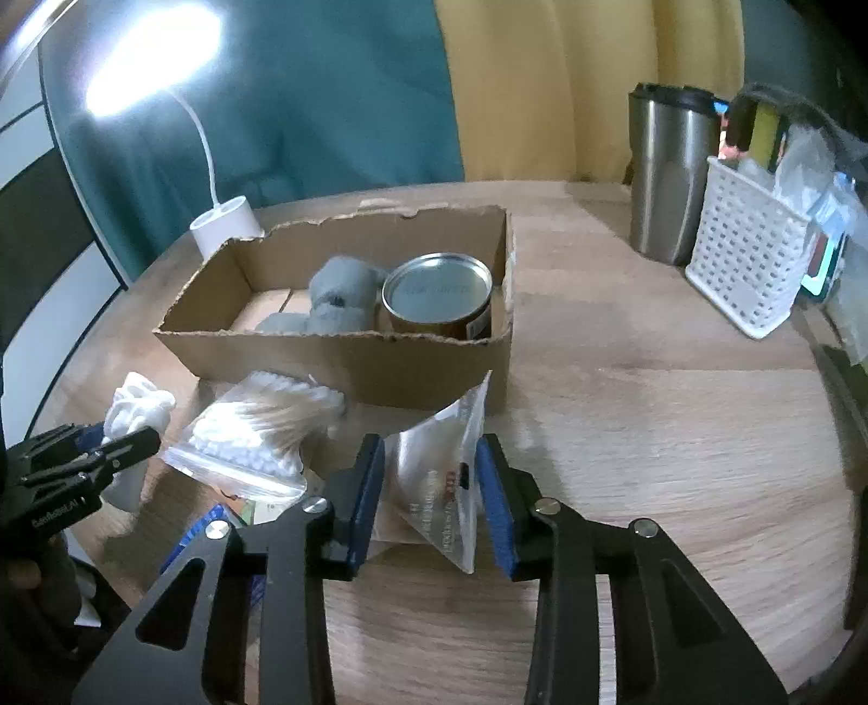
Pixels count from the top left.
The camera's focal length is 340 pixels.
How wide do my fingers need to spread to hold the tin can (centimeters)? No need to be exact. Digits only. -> 5
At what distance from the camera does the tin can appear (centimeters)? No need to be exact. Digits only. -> 16
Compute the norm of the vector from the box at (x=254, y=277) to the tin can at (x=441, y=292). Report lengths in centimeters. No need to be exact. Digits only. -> 22
